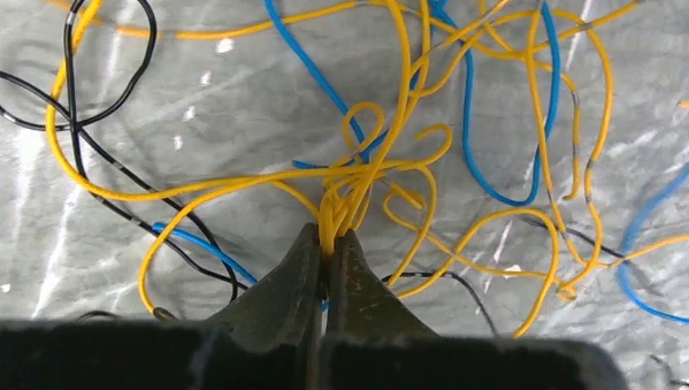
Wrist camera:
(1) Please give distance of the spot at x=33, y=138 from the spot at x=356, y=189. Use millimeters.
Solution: 87 millimeters
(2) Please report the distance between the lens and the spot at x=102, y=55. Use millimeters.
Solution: 122 millimeters
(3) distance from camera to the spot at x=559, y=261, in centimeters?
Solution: 18.7 centimeters
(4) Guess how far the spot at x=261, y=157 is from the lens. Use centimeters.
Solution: 14.3 centimeters
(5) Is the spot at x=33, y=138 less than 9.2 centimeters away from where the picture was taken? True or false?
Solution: false
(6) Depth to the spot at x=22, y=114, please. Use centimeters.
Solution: 12.4 centimeters
